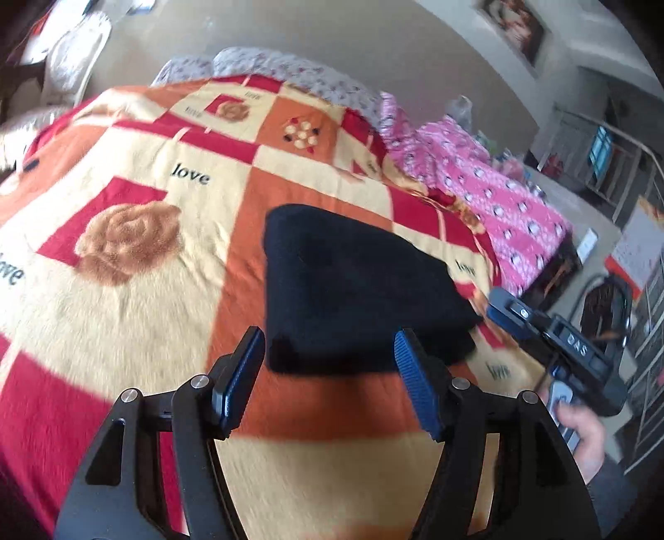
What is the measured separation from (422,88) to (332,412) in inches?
66.19

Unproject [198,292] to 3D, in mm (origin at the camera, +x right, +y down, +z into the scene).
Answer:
(-96, 15, 171)

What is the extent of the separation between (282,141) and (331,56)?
0.856 metres

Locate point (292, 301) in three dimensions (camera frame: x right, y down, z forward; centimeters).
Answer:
(-2.1, 1.7, 14.7)

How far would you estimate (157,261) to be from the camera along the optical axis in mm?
172

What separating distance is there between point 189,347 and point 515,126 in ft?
7.593

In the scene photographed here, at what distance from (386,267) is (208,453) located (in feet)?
0.601

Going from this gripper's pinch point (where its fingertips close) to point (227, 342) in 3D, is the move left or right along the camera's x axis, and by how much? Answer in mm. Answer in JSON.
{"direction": "left", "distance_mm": 65}

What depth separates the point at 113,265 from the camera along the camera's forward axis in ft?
0.474

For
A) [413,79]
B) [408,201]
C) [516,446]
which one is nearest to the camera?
[516,446]

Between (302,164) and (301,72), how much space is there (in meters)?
0.774

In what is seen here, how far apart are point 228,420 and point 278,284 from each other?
0.100 meters

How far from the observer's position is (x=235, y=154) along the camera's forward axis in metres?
0.329

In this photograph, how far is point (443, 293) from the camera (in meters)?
0.213

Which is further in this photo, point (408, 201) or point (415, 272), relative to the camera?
point (408, 201)

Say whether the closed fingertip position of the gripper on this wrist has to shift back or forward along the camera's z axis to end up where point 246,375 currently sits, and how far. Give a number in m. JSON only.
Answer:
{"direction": "back", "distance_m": 0.041}

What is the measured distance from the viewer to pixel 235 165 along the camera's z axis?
31.9 centimetres

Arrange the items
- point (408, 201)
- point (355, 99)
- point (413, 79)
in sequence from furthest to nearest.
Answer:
point (413, 79) > point (355, 99) > point (408, 201)

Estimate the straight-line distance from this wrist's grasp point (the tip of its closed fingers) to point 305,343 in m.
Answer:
0.013

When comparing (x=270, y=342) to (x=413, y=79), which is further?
(x=413, y=79)

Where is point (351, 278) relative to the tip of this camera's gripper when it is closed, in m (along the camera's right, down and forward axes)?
(0.016, -0.031, 0.048)

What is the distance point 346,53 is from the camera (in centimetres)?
100.4

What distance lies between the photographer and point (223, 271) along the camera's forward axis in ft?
0.659

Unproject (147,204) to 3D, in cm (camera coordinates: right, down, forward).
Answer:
(-19.4, -7.3, 21.7)

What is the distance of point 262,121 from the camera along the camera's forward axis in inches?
25.86

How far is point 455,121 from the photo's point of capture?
4.219 feet

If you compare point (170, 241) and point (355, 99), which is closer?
point (170, 241)
